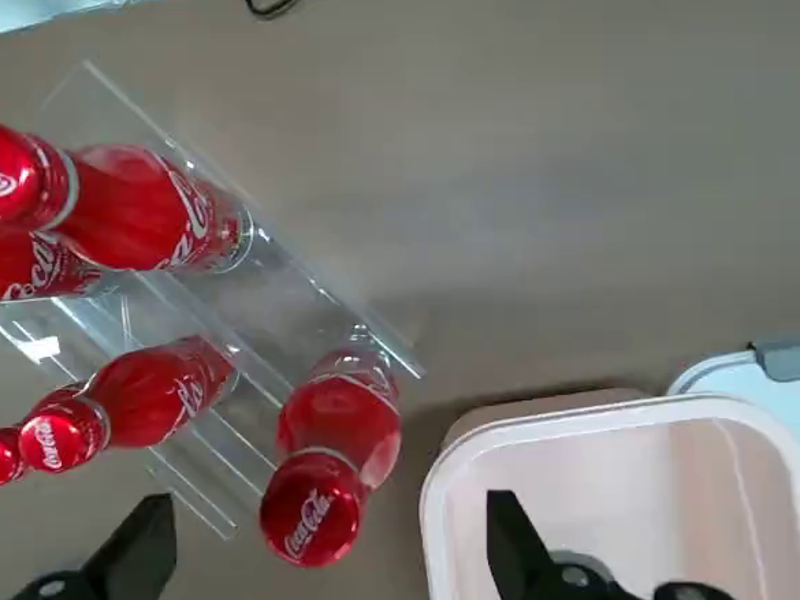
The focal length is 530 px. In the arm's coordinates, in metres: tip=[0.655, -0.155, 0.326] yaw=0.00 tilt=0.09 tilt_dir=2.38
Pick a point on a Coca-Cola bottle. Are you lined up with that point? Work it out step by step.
Coca-Cola bottle: at (331, 458)
Going straight down, the gripper lands at: (335, 495)
Error right in the image ≈ -0.001 m
Error up in the image ≈ 0.011 m
Image right, in the arm's axes = (cos(yaw), sin(yaw)) = (cos(0.00), sin(0.00)) = (1.000, 0.000)
Image up, in the arm's axes = (-sin(yaw), cos(yaw)) = (0.000, 1.000)
Move = error right * image right + error up * image up = -0.001 * (1.000, 0.000) + 0.011 * (0.000, 1.000) = (-0.001, 0.011) m
New position = tip + move = (0.655, -0.155) + (-0.001, 0.011) = (0.654, -0.144) m
Distance to move = sqrt((-0.001)^2 + 0.011^2) = 0.011 m
Lined up (within 0.02 m)? 0.011 < 0.02, so yes
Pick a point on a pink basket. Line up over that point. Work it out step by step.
Pink basket: at (609, 528)
Going straight down, the gripper lands at: (335, 495)
Error right in the image ≈ 0.203 m
Error up in the image ≈ -0.156 m
Image right, in the arm's axes = (cos(yaw), sin(yaw)) = (cos(0.00), sin(0.00)) = (1.000, 0.000)
Image up, in the arm's axes = (-sin(yaw), cos(yaw)) = (0.000, 1.000)
Move = error right * image right + error up * image up = 0.203 * (1.000, 0.000) + (-0.156) * (0.000, 1.000) = (0.203, -0.156) m
New position = tip + move = (0.655, -0.155) + (0.203, -0.156) = (0.858, -0.311) m
Distance to move = sqrt(0.203^2 + (-0.156)^2) = 0.256 m
Lined up before moving (within 0.02 m)? 0.256 >= 0.02, so no
